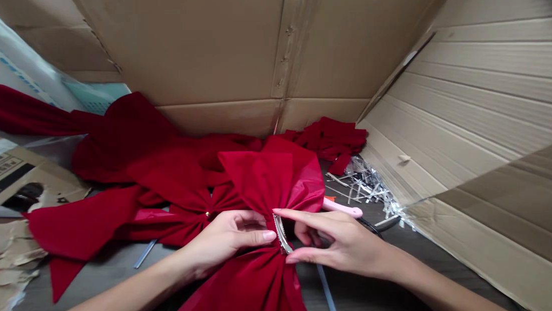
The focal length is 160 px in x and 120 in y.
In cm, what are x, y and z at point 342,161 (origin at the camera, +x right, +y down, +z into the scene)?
(17.6, 2.2, 47.8)

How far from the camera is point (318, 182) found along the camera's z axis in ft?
0.981

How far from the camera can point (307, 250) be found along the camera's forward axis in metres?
0.177

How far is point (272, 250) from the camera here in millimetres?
187

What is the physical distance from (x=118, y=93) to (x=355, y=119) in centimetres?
64.1

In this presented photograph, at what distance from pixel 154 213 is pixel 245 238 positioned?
0.167 meters

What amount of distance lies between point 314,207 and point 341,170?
0.709 feet

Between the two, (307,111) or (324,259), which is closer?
(324,259)

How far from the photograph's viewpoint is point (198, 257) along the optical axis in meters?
0.152

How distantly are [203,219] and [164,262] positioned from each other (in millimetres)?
98

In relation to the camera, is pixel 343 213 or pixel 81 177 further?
pixel 81 177

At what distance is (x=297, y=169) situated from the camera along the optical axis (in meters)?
0.288

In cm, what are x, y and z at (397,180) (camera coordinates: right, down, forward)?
(25.3, 7.3, 39.1)

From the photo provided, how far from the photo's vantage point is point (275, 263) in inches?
7.08

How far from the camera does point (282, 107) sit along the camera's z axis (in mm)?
485

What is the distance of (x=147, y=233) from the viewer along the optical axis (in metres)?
0.214

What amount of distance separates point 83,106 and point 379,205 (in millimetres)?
737

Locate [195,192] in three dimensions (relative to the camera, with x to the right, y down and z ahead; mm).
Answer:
(-153, 93, 278)

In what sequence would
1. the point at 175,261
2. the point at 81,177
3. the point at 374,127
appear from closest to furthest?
the point at 175,261, the point at 81,177, the point at 374,127

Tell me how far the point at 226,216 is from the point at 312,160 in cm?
19.9

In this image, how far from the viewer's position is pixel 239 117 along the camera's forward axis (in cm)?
44.8

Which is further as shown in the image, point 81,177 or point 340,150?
point 340,150

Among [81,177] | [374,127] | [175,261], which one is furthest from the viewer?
[374,127]
